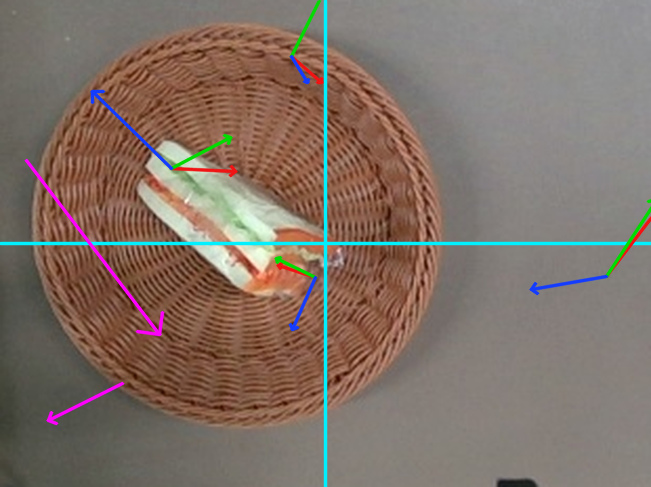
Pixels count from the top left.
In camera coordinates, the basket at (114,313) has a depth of 63.1 cm.
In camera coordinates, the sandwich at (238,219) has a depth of 53.2 cm.
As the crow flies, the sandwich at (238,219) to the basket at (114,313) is 16.0 cm.
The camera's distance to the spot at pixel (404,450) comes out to 67.5 cm.
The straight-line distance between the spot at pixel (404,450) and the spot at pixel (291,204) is 22.6 cm.
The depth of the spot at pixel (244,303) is 64.3 cm.
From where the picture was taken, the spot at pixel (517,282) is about 64.3 cm away.
